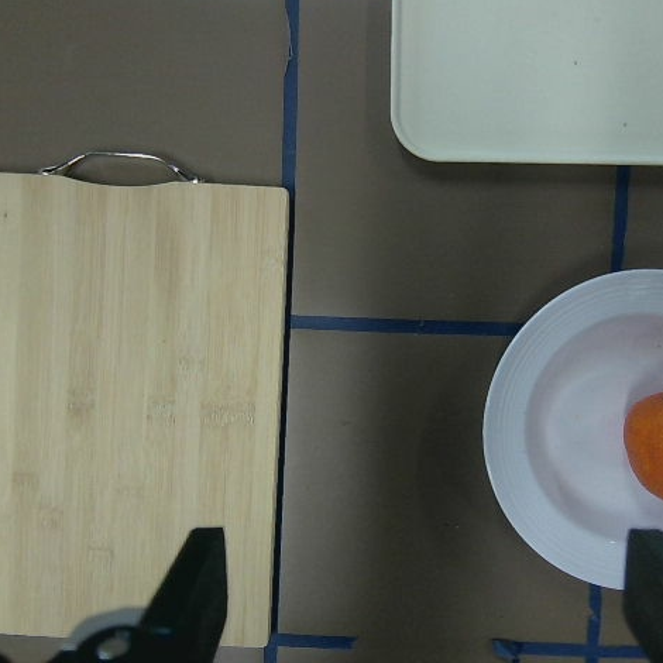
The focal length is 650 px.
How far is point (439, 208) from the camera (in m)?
0.473
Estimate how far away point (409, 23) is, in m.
0.464
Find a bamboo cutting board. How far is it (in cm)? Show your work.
Location: (103, 411)
Edge pixels: (98, 611), (119, 186)
Size in pixels = sqrt((119 - 98)**2 + (611 - 186)**2) = 426 px
True size ~ 30.9 cm
Distance from the camera = focal length * true size / size in pixels = 650 * 30.9 / 426 = 47.1 cm
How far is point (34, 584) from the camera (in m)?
0.477
